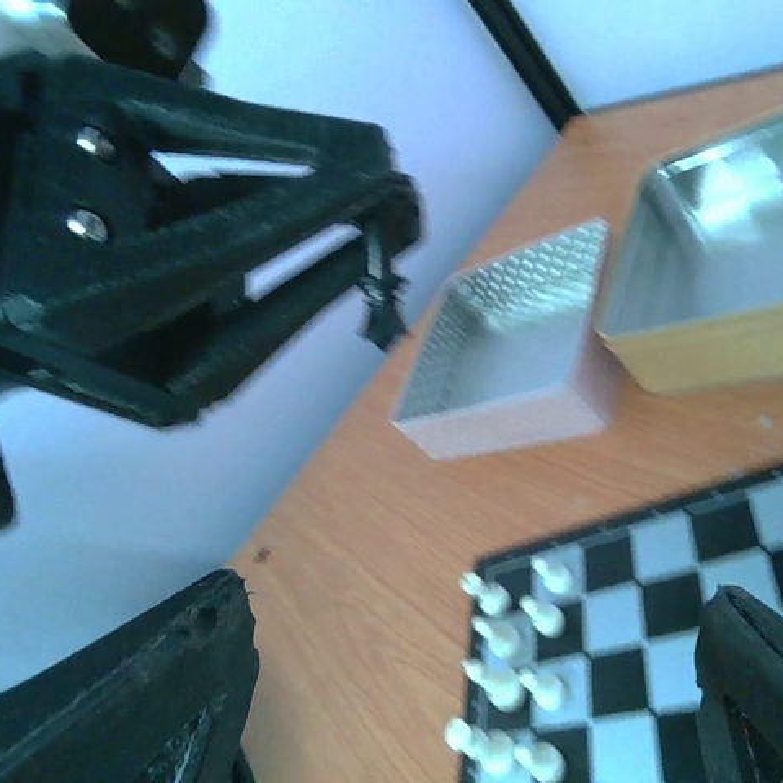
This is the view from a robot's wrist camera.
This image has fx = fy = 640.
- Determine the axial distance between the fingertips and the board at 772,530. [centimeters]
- 16.6 cm
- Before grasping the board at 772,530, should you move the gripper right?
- Yes
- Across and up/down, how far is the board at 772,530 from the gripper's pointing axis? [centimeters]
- 13.8 cm to the right, then 12.5 cm down
